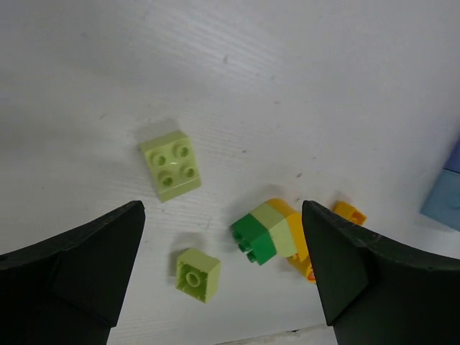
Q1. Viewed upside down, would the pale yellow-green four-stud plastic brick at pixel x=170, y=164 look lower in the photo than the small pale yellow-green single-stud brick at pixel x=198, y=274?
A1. yes

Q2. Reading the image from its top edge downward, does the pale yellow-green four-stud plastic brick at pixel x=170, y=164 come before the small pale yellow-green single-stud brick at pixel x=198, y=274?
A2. yes

